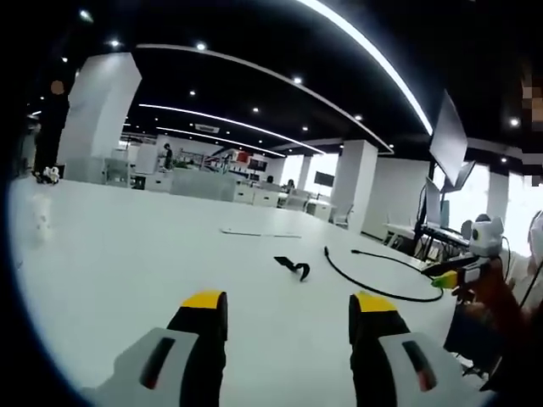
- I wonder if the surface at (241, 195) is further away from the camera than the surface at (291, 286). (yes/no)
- Yes
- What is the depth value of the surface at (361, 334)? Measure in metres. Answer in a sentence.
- I'd say 0.07 m.
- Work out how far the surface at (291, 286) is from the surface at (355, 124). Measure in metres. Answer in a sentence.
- The distance is about 4.54 m.
